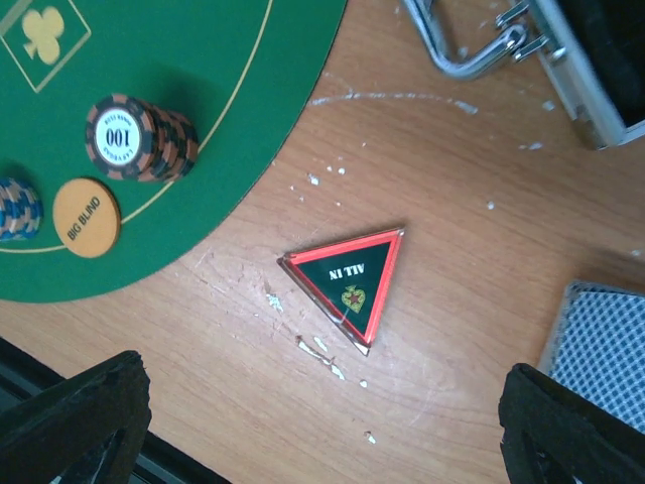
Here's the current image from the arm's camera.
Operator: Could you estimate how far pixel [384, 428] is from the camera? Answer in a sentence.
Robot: The distance from the camera to pixel [384, 428] is 21.6 cm.
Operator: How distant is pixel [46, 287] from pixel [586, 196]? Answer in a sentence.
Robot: The distance from pixel [586, 196] to pixel [46, 287] is 32.1 cm.
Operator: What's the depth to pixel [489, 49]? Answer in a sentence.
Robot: From the lens, pixel [489, 49] is about 15.7 cm away.
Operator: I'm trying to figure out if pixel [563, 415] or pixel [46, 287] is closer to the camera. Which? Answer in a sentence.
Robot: Checking pixel [563, 415] against pixel [46, 287], the one with less depth is pixel [563, 415].
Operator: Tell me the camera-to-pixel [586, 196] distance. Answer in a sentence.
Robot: Along the camera's viewing axis, pixel [586, 196] is 17.4 cm out.
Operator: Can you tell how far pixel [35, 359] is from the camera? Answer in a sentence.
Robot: The z-distance from the camera to pixel [35, 359] is 28.3 cm.
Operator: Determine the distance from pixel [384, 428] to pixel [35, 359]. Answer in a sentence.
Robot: From pixel [384, 428] to pixel [35, 359] it is 25.1 cm.
